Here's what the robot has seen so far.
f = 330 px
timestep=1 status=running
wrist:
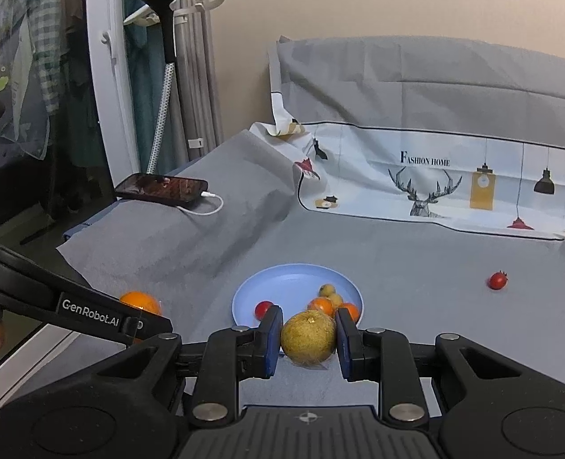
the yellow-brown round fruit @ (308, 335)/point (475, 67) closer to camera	yellow-brown round fruit @ (308, 335)
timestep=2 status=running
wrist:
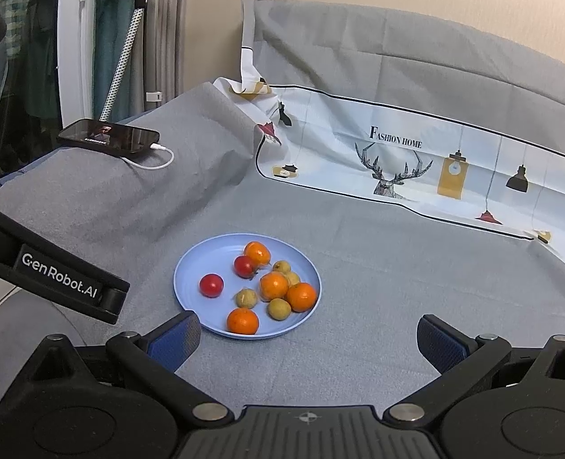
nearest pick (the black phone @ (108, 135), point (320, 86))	black phone @ (108, 135)
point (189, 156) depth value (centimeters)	51
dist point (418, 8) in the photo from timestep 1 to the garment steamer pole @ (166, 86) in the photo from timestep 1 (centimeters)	74
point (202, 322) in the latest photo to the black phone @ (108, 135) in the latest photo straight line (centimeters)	30
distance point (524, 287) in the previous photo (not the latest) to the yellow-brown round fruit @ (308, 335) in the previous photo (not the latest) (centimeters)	55
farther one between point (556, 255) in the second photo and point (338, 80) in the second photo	point (338, 80) in the second photo
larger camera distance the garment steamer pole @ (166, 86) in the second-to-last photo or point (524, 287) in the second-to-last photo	garment steamer pole @ (166, 86) in the second-to-last photo
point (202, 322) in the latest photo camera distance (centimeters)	38
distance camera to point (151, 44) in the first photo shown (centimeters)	88
